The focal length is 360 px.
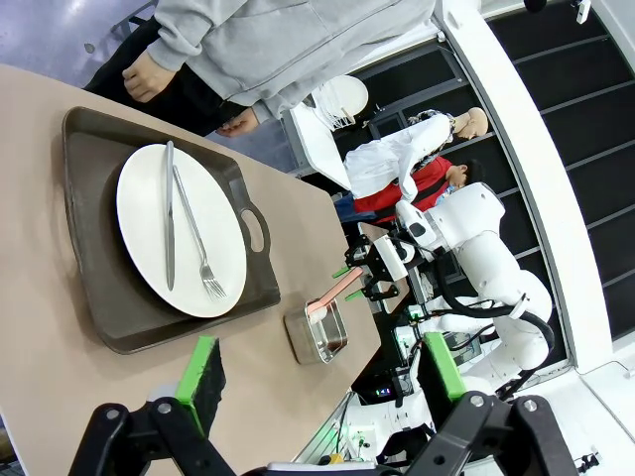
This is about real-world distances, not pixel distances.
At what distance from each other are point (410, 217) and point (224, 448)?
1.527 feet

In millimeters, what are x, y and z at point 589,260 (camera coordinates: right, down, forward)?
(3258, 200, 3427)

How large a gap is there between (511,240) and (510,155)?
1.038 meters

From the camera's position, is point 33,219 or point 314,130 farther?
point 314,130

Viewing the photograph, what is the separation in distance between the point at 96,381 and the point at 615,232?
4.893 meters

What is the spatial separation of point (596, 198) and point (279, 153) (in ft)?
12.171

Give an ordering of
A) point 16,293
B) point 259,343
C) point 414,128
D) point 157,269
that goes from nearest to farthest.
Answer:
point 16,293, point 157,269, point 259,343, point 414,128

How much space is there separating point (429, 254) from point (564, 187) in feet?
13.223

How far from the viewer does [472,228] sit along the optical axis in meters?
0.615

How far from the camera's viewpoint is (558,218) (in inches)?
140.59

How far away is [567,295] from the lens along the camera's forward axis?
3.548 metres

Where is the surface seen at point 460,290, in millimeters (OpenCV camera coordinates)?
(1925, 620, 4522)

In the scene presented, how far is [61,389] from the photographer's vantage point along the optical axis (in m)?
0.249

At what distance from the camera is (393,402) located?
107.0 cm

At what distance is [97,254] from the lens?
344mm

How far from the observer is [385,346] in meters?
2.052

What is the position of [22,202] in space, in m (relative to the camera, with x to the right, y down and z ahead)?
(-0.288, -0.040, 0.268)

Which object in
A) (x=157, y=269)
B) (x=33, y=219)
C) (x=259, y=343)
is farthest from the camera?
(x=259, y=343)

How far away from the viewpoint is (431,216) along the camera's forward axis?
63.1cm

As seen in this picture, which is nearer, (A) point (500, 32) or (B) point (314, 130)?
(B) point (314, 130)

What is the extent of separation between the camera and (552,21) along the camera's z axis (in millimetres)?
3402

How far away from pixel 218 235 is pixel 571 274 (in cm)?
437.2

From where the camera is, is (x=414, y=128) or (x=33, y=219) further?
(x=414, y=128)
